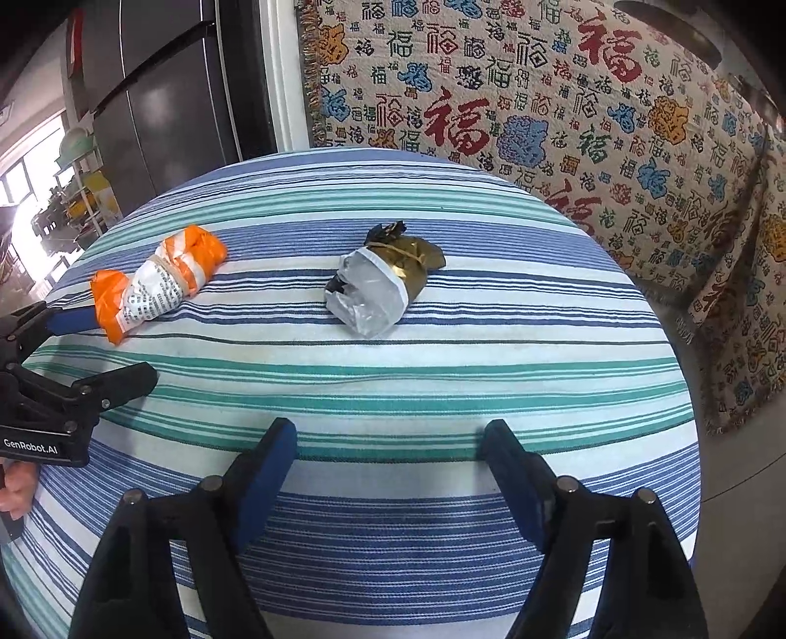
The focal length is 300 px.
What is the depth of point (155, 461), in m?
0.101
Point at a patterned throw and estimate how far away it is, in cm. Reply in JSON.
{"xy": [582, 140], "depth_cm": 34.8}
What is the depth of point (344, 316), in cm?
14.5
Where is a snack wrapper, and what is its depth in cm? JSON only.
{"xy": [375, 282], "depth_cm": 13.0}
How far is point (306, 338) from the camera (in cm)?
14.8
